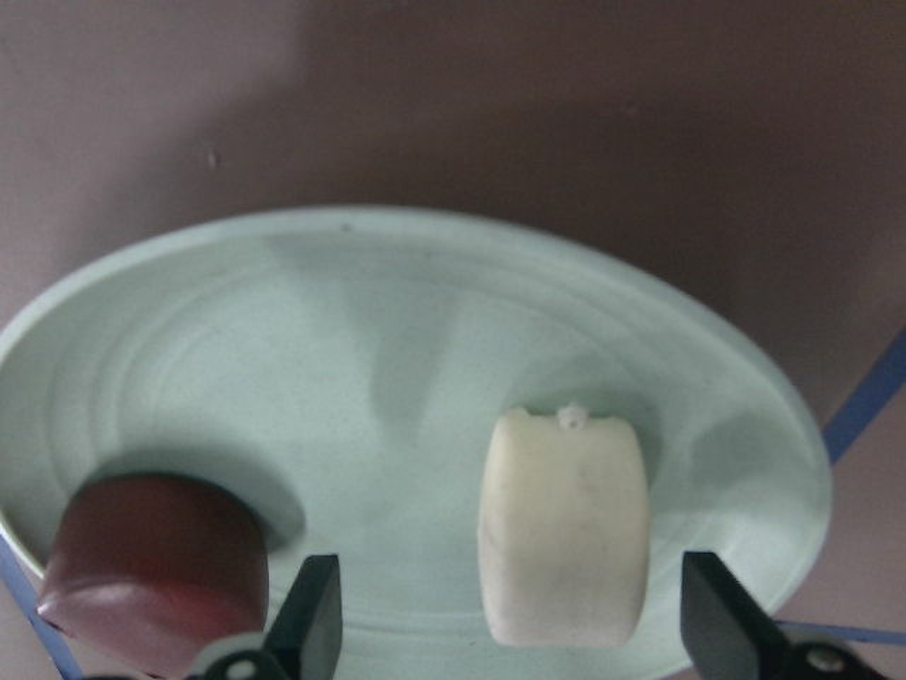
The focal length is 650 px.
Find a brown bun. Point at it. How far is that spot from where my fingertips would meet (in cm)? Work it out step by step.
Where the fingertips would meet: pixel (507, 577), depth ≈ 16.0 cm
Brown bun: pixel (157, 565), depth ≈ 15.4 cm
Forward = object depth - fingertip depth = 15.4 - 16.0 = -0.6 cm
Right of the fingertips ≈ -8.3 cm
Down from the fingertips ≈ -0.5 cm
Distance = sqrt(forward^2 + right^2 + down^2) = sqrt((-0.6)^2 + (-8.3)^2 + (-0.5)^2) = 8.3 cm
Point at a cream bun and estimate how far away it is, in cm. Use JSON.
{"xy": [564, 523], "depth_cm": 13.7}
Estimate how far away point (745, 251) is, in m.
0.13
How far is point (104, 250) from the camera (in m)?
0.14
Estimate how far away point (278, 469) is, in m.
0.18
